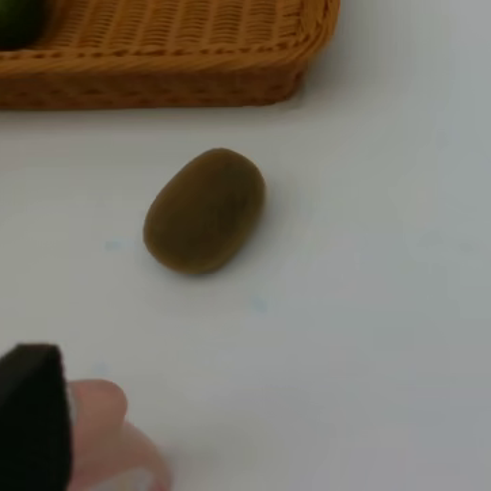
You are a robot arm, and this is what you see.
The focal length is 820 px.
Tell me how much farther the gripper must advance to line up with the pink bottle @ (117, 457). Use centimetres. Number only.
17.9
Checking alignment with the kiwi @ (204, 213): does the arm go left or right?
left
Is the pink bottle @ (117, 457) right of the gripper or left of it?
left
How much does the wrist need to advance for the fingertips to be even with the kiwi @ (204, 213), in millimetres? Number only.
312
